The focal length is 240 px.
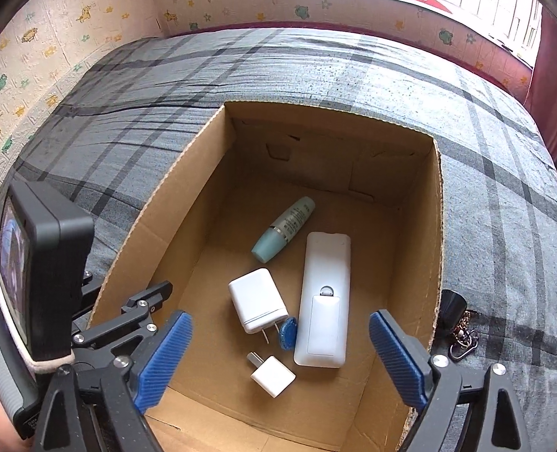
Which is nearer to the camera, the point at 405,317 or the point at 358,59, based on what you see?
the point at 405,317

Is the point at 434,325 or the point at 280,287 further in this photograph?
the point at 280,287

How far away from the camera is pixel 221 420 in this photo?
160mm

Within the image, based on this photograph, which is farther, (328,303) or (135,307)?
(328,303)

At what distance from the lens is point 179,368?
198 millimetres

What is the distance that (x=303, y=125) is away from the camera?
22.3 cm

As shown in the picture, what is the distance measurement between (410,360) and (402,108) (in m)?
0.469

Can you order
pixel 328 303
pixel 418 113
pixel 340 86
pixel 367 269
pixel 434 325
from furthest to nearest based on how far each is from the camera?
pixel 340 86 > pixel 418 113 > pixel 367 269 > pixel 328 303 > pixel 434 325

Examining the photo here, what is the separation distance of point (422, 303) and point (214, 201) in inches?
9.21

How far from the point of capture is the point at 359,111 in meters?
0.369

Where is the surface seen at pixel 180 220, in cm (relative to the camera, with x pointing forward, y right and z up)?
(19.9, -8.8, 0.6)

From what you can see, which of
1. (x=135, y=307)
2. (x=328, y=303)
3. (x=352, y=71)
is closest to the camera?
(x=135, y=307)

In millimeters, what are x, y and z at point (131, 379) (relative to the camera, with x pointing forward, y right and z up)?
(58, -53, -52)

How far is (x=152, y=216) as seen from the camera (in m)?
0.171

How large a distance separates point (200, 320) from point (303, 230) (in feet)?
0.494

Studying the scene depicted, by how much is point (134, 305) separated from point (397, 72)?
2.266 feet

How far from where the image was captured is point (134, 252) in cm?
16.0

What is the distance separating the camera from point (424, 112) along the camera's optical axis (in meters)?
0.372

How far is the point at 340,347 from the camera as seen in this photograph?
0.181m

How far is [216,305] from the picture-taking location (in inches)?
9.11

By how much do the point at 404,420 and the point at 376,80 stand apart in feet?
1.928

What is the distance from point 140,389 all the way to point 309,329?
0.159m

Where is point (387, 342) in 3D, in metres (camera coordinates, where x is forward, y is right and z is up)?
(0.082, 0.045, -0.048)
